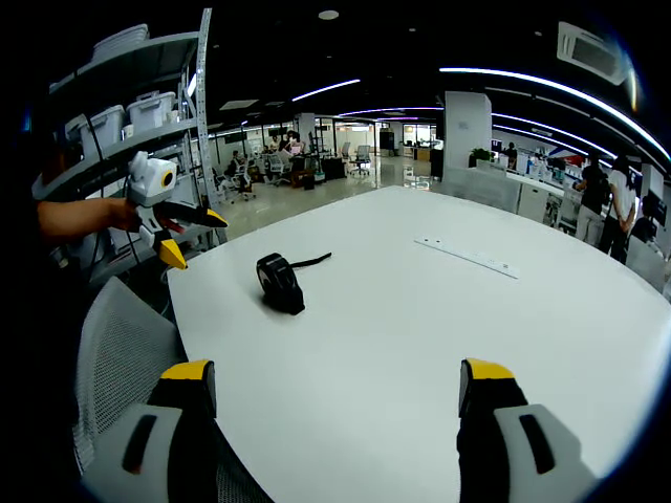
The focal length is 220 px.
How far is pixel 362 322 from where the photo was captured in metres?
0.340

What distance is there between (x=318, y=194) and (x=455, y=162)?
132.57 inches

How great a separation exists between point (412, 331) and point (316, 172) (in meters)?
4.909

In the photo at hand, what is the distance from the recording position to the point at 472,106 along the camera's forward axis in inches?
140.96

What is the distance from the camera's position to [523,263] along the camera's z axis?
437 mm

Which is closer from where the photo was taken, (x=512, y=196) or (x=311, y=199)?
(x=512, y=196)

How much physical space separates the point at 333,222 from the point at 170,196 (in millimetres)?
512

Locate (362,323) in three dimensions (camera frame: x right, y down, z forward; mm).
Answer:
(36, 100, 337)

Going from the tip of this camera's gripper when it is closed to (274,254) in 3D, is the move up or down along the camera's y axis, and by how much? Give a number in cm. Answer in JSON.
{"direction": "up", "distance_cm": 7.1}

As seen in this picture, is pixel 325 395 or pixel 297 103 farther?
pixel 297 103

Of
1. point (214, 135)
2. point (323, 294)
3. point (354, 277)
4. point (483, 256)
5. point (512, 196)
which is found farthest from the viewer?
point (214, 135)

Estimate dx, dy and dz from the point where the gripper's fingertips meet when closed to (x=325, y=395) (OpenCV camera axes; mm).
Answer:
(-21, 103, 107)

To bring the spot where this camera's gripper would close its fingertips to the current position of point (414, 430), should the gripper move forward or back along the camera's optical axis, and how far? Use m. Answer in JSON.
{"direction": "forward", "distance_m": 0.055}

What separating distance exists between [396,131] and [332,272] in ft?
20.528

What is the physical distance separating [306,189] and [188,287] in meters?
4.368

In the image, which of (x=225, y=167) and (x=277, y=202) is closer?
(x=277, y=202)

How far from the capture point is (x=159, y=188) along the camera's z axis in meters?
0.241

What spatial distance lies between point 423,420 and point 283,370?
0.189 m

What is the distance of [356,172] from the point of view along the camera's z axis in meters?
5.405

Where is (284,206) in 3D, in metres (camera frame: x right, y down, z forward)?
(-0.896, -0.861, 3.499)

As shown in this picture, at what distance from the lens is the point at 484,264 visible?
1.480 feet

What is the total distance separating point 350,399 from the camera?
0.742 feet

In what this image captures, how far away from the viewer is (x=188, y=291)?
1.400 ft

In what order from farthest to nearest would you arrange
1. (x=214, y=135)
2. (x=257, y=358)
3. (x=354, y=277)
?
(x=214, y=135) → (x=354, y=277) → (x=257, y=358)

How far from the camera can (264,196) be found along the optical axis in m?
4.312

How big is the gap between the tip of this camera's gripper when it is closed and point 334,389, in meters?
0.152

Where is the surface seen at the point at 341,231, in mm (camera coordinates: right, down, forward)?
(6, -84, 658)
